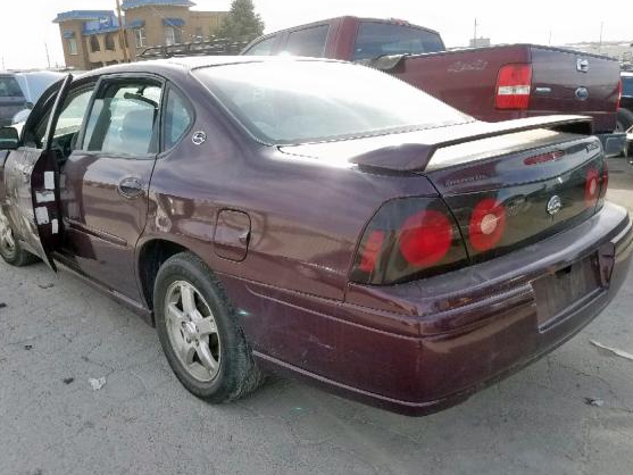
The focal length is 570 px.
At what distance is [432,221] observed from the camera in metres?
1.88

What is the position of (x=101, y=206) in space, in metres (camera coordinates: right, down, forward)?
(-1.17, -0.17, 3.07)

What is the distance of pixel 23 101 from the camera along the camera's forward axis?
13329mm

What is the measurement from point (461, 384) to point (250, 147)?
47.8 inches

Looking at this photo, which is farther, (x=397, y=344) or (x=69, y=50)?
(x=69, y=50)

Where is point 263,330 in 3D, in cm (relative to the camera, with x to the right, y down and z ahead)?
(-21, 36, 225)

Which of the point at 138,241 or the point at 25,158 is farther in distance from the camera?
the point at 25,158

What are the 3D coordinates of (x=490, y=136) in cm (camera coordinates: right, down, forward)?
(65, -38, 216)

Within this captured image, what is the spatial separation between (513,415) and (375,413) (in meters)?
0.60

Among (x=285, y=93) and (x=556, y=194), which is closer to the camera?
(x=556, y=194)

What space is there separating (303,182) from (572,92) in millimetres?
4099

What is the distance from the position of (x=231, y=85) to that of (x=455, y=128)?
42.8 inches

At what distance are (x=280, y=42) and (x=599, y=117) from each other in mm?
3709

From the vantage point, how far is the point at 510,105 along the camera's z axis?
4.90 metres

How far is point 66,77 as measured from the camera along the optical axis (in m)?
3.50

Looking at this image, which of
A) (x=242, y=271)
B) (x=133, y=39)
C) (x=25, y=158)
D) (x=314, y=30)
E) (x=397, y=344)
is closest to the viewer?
(x=397, y=344)

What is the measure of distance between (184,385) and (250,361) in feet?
1.66

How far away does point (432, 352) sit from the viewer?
182 cm

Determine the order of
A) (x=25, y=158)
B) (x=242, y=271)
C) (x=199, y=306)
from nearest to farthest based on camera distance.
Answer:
(x=242, y=271) < (x=199, y=306) < (x=25, y=158)

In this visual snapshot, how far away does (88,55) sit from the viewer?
164 ft

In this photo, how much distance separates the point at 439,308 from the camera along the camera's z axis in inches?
71.9

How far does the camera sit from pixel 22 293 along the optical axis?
423 centimetres

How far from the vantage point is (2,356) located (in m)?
3.28
